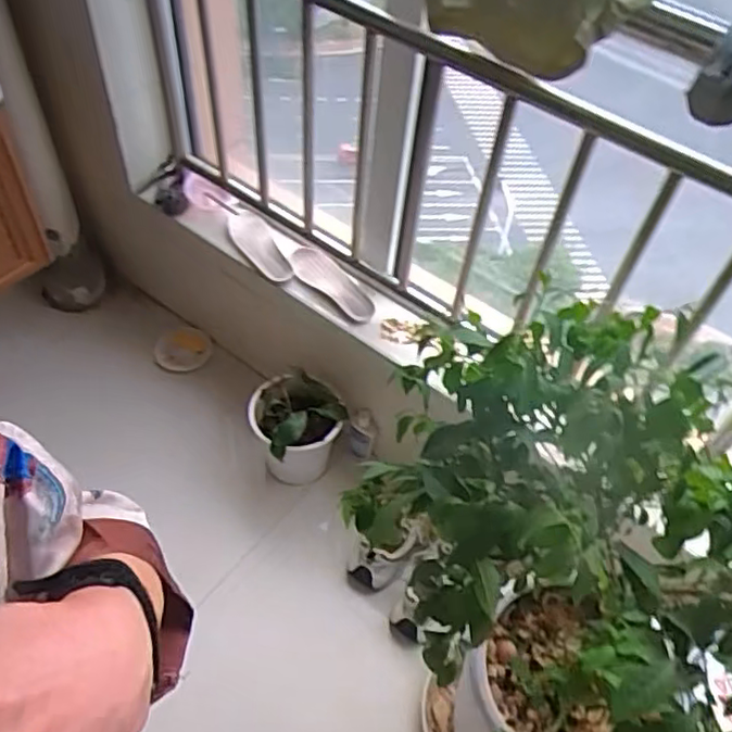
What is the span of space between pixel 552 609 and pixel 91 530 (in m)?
0.88

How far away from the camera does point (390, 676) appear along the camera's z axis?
1.35 metres

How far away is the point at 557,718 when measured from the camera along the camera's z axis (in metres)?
1.00

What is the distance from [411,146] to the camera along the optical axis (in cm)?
121.2

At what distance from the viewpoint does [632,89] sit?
0.89 m

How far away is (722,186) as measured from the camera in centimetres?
82.8

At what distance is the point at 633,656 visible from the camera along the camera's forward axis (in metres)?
0.67

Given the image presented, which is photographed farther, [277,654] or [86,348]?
[86,348]

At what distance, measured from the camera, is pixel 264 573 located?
1508mm

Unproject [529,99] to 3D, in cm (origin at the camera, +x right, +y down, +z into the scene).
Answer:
(21.9, -35.7, 93.1)

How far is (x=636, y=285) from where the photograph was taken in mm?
975

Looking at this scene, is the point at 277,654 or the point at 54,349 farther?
the point at 54,349

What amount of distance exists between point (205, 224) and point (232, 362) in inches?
13.75

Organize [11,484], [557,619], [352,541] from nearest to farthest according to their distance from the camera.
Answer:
[11,484]
[557,619]
[352,541]

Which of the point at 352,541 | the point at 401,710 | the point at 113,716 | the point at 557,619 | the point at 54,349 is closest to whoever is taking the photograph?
the point at 113,716

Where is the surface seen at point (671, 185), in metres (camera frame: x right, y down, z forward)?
(0.377, -0.223, 0.858)

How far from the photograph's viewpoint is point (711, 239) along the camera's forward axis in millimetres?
879

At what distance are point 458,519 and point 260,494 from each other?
973 mm

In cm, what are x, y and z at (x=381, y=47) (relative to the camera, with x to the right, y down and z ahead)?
(2.3, -46.2, 100.7)

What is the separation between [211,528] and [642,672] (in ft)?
3.71

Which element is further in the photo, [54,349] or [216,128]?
[54,349]

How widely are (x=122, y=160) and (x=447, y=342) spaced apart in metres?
1.12

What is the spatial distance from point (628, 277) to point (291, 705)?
1.02 metres
